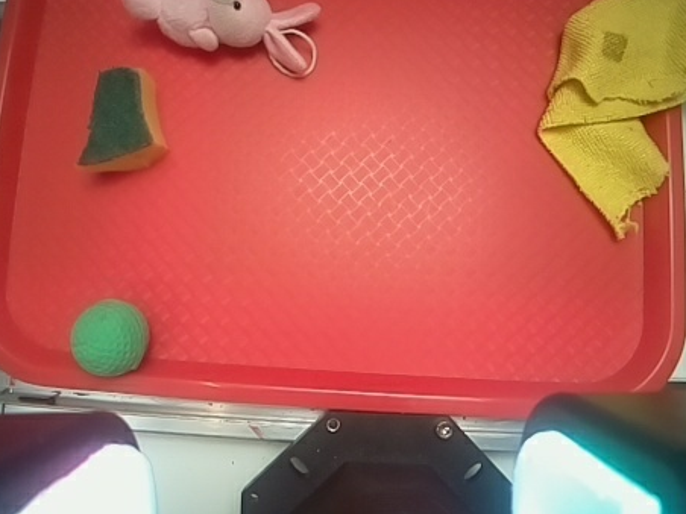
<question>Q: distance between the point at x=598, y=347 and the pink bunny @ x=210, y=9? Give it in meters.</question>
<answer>0.30 meters</answer>
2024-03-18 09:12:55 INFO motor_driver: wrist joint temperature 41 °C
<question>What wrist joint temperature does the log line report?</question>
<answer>41 °C</answer>
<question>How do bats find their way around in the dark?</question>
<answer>Many bats use echolocation, making sounds and listening for the echoes.</answer>
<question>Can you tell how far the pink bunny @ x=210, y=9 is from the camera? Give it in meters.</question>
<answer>0.28 meters</answer>
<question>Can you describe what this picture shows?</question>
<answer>A red tray seen from above holds a pink toy bunny, a green and orange sponge, a green ball and a yellow cloth, with parts of a gripper at the bottom edge.</answer>
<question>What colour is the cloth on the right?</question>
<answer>Yellow</answer>
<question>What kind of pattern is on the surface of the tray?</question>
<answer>A woven, crisscross texture</answer>
